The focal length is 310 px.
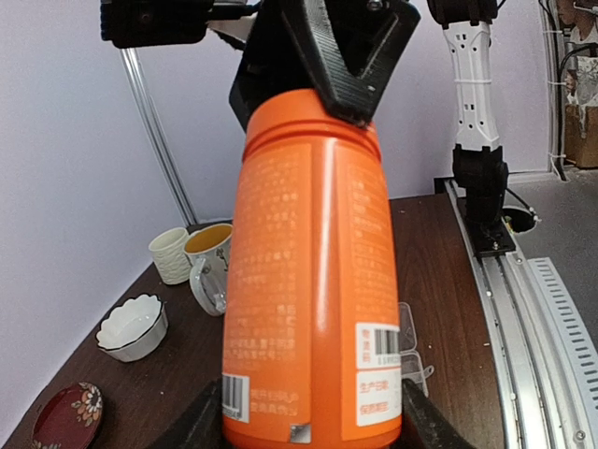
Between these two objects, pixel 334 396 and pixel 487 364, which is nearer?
pixel 334 396

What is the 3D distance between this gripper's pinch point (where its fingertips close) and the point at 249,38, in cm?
15.8

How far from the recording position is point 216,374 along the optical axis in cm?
37.8

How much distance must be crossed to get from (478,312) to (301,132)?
14.41 inches

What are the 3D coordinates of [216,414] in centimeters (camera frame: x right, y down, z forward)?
(-2.6, 5.1, 7.7)

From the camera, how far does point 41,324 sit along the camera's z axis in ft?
1.460

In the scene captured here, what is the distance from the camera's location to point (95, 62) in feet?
1.974

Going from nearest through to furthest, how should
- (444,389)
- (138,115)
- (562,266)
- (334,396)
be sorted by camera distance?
(334,396)
(444,389)
(562,266)
(138,115)

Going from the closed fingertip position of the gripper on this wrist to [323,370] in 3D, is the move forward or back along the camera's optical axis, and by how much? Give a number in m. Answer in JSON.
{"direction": "back", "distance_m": 0.027}

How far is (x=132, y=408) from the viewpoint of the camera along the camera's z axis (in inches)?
13.55

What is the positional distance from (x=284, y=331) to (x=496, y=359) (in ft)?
1.070

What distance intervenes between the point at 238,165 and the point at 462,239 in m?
0.586

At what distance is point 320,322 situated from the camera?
6.9cm

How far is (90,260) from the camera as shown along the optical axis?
22.98 inches

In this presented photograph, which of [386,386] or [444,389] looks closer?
[386,386]

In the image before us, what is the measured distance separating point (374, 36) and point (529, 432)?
33.5 centimetres

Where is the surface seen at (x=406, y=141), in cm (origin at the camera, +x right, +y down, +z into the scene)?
(22.8, -21.2, 67.6)

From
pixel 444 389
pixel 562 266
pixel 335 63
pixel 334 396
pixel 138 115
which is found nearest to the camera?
pixel 334 396

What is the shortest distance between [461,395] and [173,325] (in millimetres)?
447

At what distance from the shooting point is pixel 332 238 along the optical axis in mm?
77

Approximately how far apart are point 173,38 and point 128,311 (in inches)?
20.45

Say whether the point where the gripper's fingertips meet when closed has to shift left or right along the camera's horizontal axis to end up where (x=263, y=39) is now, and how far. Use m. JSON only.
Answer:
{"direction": "left", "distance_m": 0.023}

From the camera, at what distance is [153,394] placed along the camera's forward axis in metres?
0.363

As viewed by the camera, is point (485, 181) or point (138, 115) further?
point (138, 115)

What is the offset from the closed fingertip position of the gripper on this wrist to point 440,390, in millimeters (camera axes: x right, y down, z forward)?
(138, 109, 188)

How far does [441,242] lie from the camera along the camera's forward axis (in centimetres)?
50.1

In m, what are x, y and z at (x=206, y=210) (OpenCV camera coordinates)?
(-0.305, -0.071, 0.922)
